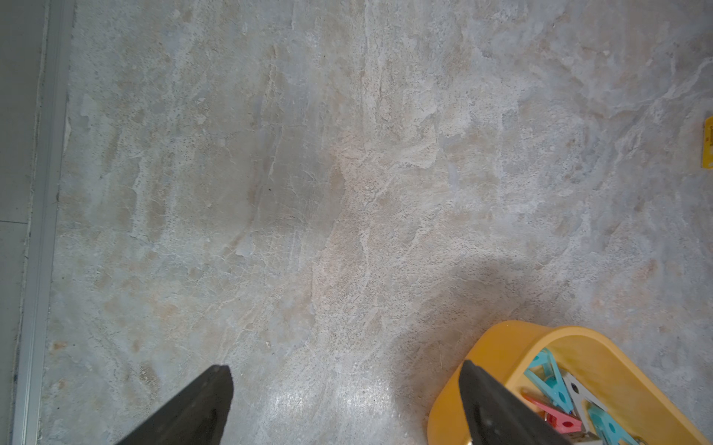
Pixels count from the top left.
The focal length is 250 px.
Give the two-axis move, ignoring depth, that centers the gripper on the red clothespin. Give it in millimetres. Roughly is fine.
199 mm right, 161 mm down.
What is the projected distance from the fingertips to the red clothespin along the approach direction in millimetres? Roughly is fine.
Approx. 65 mm.
